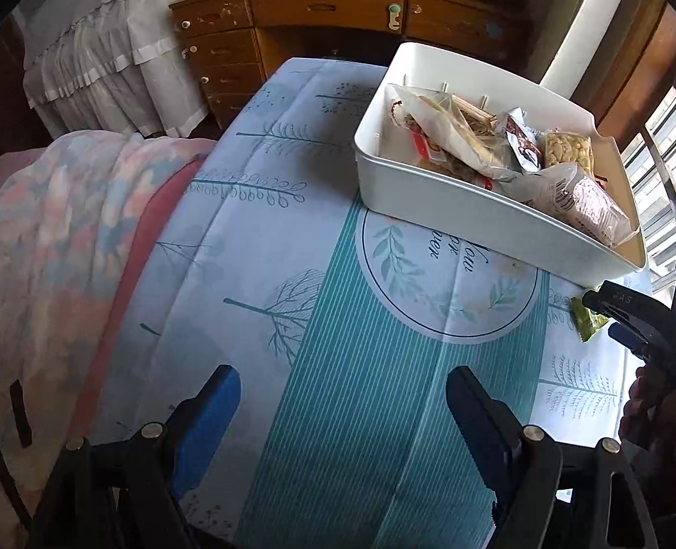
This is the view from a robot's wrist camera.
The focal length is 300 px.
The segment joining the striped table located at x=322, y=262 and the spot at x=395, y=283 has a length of 0.07 m.
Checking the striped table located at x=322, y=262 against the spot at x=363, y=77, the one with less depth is the striped table located at x=322, y=262.
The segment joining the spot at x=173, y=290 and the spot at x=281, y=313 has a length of 0.12 m.
